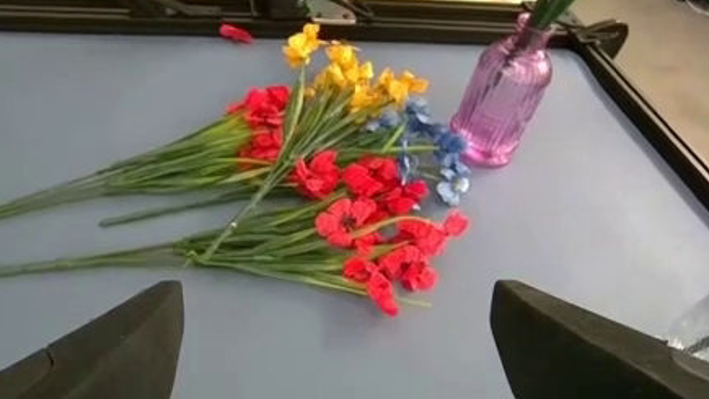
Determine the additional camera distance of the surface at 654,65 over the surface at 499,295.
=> About 265.3 cm further away.
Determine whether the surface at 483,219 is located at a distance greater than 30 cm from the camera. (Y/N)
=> Y.
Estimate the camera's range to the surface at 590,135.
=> The depth is 57.0 cm.
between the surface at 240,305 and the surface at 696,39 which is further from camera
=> Probably the surface at 696,39.
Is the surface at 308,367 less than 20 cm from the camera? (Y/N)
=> N.
